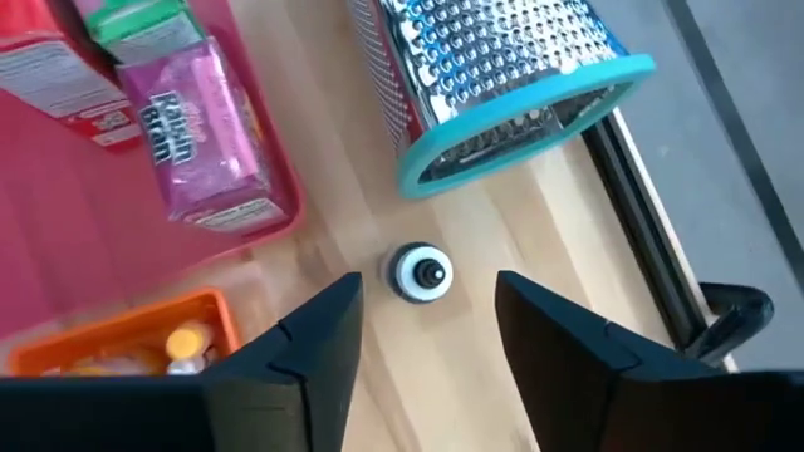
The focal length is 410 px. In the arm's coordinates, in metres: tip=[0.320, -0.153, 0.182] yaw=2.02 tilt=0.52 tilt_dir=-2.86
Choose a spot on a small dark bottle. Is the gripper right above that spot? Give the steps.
Small dark bottle: at (420, 274)
Going straight down, the gripper lands at: (401, 289)
Offset right in the image ≈ 0.008 m
Offset up in the image ≈ 0.007 m
Image right, in the arm's axes = (cos(yaw), sin(yaw)) = (cos(2.02), sin(2.02)) = (-0.434, 0.901)
Image up, in the arm's axes = (-sin(yaw), cos(yaw)) = (-0.901, -0.434)
Move = offset right * image right + offset up * image up = 0.008 * (-0.434, 0.901) + 0.007 * (-0.901, -0.434) = (-0.010, 0.004) m
Goal = tip + move = (0.320, -0.153) + (-0.010, 0.004) = (0.310, -0.149) m
Length of the move = sqrt((-0.010)^2 + 0.004^2) = 0.011 m
Lined up (within 0.02 m)? 0.011 < 0.02, so yes
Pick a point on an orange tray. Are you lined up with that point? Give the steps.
Orange tray: at (119, 333)
Going straight down, the gripper lands at: (401, 289)
Offset right in the image ≈ -0.161 m
Offset up in the image ≈ -0.027 m
Image right, in the arm's axes = (cos(yaw), sin(yaw)) = (cos(2.02), sin(2.02)) = (-0.434, 0.901)
Image up, in the arm's axes = (-sin(yaw), cos(yaw)) = (-0.901, -0.434)
Move = offset right * image right + offset up * image up = -0.161 * (-0.434, 0.901) + (-0.027) * (-0.901, -0.434) = (0.094, -0.133) m
Goal = tip + move = (0.320, -0.153) + (0.094, -0.133) = (0.414, -0.286) m
Length of the move = sqrt(0.094^2 + (-0.133)^2) = 0.163 m
Lined up (within 0.02 m)? 0.163 >= 0.02, so no
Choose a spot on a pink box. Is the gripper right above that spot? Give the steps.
Pink box: at (202, 145)
Going straight down, the gripper lands at: (401, 289)
Offset right in the image ≈ -0.087 m
Offset up in the image ≈ 0.057 m
Image right, in the arm's axes = (cos(yaw), sin(yaw)) = (cos(2.02), sin(2.02)) = (-0.434, 0.901)
Image up, in the arm's axes = (-sin(yaw), cos(yaw)) = (-0.901, -0.434)
Move = offset right * image right + offset up * image up = -0.087 * (-0.434, 0.901) + 0.057 * (-0.901, -0.434) = (-0.014, -0.103) m
Goal = tip + move = (0.320, -0.153) + (-0.014, -0.103) = (0.306, -0.256) m
Length of the move = sqrt((-0.014)^2 + (-0.103)^2) = 0.104 m
Lined up (within 0.02 m)? 0.104 >= 0.02, so no
